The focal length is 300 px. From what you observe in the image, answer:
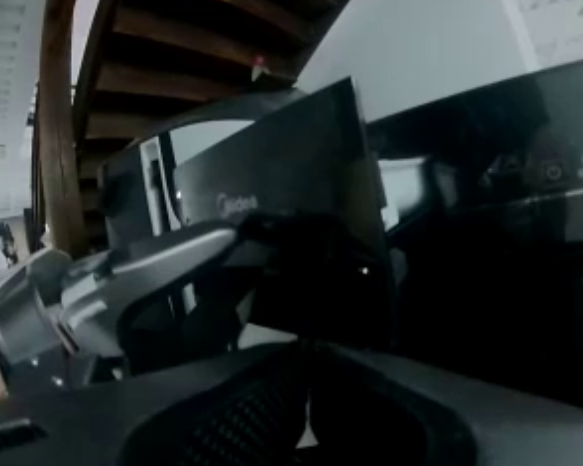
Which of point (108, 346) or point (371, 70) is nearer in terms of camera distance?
point (108, 346)

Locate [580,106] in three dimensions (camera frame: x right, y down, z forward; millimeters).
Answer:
(197, -81, 139)

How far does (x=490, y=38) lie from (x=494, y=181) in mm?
1717

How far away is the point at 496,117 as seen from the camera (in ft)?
0.59

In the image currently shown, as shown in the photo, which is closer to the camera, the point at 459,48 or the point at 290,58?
the point at 459,48

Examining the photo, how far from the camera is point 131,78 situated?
1.23m

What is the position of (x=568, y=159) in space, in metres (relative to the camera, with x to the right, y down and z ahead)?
(0.191, -0.046, 0.154)

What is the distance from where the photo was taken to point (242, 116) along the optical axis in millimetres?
599

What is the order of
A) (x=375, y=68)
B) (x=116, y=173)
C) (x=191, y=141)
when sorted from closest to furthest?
(x=191, y=141), (x=116, y=173), (x=375, y=68)

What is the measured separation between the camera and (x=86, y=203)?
1.62 meters

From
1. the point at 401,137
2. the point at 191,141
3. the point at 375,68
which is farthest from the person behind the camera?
the point at 375,68

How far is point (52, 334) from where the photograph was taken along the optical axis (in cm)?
11.8

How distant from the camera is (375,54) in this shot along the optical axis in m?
1.56

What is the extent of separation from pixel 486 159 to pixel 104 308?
265 millimetres

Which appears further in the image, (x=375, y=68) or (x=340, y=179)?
(x=375, y=68)

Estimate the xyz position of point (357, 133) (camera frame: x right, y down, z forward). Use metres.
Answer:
(0.032, -0.048, 0.137)

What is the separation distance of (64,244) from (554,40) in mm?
5904

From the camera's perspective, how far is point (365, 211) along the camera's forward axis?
143 mm

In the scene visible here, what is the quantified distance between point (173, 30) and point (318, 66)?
3.179 feet

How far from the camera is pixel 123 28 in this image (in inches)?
38.71

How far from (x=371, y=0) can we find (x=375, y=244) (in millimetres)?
1982

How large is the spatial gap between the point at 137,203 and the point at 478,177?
2.449 ft

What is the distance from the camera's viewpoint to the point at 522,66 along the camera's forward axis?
3.883 feet
